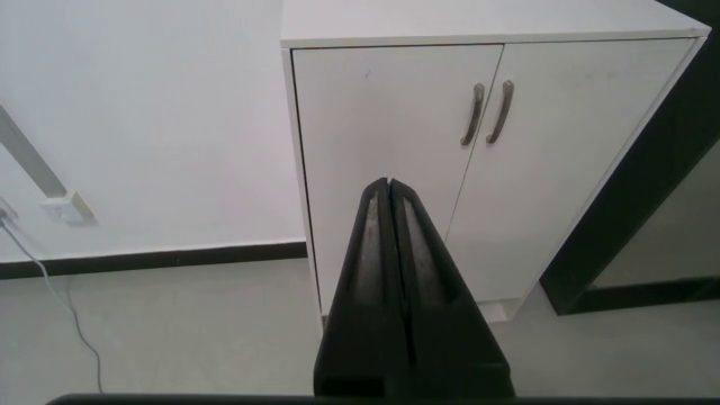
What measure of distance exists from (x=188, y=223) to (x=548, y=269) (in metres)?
1.08

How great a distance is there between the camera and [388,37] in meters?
0.43

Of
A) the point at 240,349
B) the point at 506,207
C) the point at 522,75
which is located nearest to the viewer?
the point at 522,75

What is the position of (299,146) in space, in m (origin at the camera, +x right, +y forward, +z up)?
(-0.081, 0.511, 0.083)

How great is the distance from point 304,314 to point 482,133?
30.38 inches

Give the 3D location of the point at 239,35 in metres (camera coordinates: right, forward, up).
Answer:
(-0.227, 0.702, 0.327)

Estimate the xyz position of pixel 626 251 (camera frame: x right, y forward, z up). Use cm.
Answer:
(67.4, 92.0, -11.3)

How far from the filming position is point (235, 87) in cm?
77.5

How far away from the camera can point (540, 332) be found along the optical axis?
110.7 cm

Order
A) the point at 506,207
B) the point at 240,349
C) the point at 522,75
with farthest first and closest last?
1. the point at 240,349
2. the point at 506,207
3. the point at 522,75

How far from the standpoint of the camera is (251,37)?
70.5cm

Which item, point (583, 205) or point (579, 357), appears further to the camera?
point (579, 357)

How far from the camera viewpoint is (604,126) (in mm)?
583

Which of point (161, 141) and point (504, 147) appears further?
point (161, 141)

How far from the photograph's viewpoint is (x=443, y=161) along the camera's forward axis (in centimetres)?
59.1

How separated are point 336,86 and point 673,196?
2.458 feet

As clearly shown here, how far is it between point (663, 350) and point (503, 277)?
64.2 centimetres

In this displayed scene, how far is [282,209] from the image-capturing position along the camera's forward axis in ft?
3.47

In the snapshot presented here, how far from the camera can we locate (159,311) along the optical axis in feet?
3.56

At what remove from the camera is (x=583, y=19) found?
48.1cm

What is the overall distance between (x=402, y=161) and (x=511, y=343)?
0.79 meters

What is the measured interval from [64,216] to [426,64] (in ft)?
3.27

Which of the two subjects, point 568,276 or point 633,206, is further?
point 568,276
